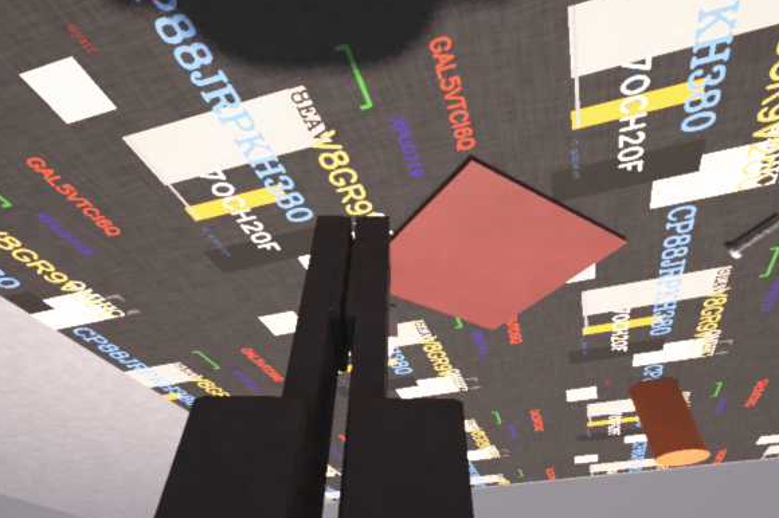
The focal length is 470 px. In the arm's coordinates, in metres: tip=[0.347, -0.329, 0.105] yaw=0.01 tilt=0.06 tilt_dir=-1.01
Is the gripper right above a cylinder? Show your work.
Cylinder: pixel (668, 423)
Spot straight below the gripper: (366, 60)
Error right in the picture ~ 0.199 m
Error up in the picture ~ -0.267 m
Picture right, in the arm's axes = (cos(yaw), sin(yaw)) = (cos(0.01), sin(0.01)) = (1.000, 0.010)
Picture up, in the arm's axes = (-sin(yaw), cos(yaw)) = (-0.010, 1.000)
Move = error right * picture right + error up * picture up = 0.199 * (1.000, 0.010) + (-0.267) * (-0.010, 1.000) = (0.202, -0.265) m
Target = tip + move = (0.347, -0.329) + (0.202, -0.265) = (0.549, -0.594) m
Distance to move = sqrt(0.202**2 + (-0.265)**2) = 0.333 m
Lined up (within 0.02 m)? 0.333 >= 0.02, so no
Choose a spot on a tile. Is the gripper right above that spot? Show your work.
Tile: pixel (492, 246)
Spot straight below the gripper: (366, 60)
Error right in the picture ~ 0.057 m
Error up in the picture ~ -0.100 m
Picture right, in the arm's axes = (cos(yaw), sin(yaw)) = (cos(0.01), sin(0.01)) = (1.000, 0.010)
Picture up, in the arm's axes = (-sin(yaw), cos(yaw)) = (-0.010, 1.000)
Move = error right * picture right + error up * picture up = 0.057 * (1.000, 0.010) + (-0.100) * (-0.010, 1.000) = (0.058, -0.099) m
Target = tip + move = (0.347, -0.329) + (0.058, -0.099) = (0.405, -0.428) m
Distance to move = sqrt(0.058**2 + (-0.099)**2) = 0.115 m
Lined up (within 0.02 m)? 0.115 >= 0.02, so no
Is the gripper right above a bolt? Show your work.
Bolt: pixel (754, 238)
Spot straight below the gripper: (366, 60)
Error right in the picture ~ 0.185 m
Error up in the picture ~ -0.097 m
Picture right, in the arm's axes = (cos(yaw), sin(yaw)) = (cos(0.01), sin(0.01)) = (1.000, 0.010)
Picture up, in the arm's axes = (-sin(yaw), cos(yaw)) = (-0.010, 1.000)
Move = error right * picture right + error up * picture up = 0.185 * (1.000, 0.010) + (-0.097) * (-0.010, 1.000) = (0.186, -0.095) m
Target = tip + move = (0.347, -0.329) + (0.186, -0.095) = (0.533, -0.424) m
Distance to move = sqrt(0.186**2 + (-0.095)**2) = 0.209 m
Lined up (within 0.02 m)? 0.209 >= 0.02, so no
